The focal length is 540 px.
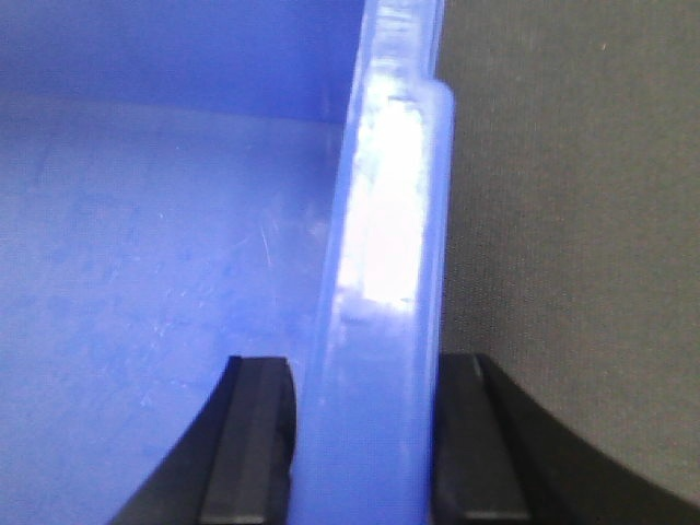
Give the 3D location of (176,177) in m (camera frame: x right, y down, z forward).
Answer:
(-0.095, -0.037, 0.300)

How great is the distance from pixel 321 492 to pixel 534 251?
26.5 centimetres

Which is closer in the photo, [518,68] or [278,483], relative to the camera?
[278,483]

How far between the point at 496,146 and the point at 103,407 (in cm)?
26.8

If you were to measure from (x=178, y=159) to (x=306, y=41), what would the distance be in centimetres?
10.8

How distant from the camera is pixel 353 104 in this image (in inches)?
4.82

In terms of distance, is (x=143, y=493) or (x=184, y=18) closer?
(x=143, y=493)

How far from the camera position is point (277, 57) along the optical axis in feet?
0.842

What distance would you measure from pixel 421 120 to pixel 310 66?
155 millimetres

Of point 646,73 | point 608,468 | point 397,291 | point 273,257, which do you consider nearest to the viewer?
point 608,468

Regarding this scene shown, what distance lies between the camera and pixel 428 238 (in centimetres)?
10.7

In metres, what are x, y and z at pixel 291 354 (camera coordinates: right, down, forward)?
(-0.028, 0.054, 0.267)

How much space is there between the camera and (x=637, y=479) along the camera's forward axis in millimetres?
71

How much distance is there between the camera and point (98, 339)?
27.5 centimetres

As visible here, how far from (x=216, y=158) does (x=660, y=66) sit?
29.4cm

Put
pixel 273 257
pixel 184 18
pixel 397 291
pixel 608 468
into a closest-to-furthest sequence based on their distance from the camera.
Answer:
pixel 608 468
pixel 397 291
pixel 184 18
pixel 273 257

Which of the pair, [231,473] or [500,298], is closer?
[231,473]

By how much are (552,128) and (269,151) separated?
183mm

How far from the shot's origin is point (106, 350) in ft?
0.895

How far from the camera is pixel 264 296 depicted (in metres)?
0.277

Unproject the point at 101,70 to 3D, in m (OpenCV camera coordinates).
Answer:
(-0.132, -0.094, 0.293)

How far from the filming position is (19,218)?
11.75 inches

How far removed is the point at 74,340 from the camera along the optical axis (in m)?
0.275
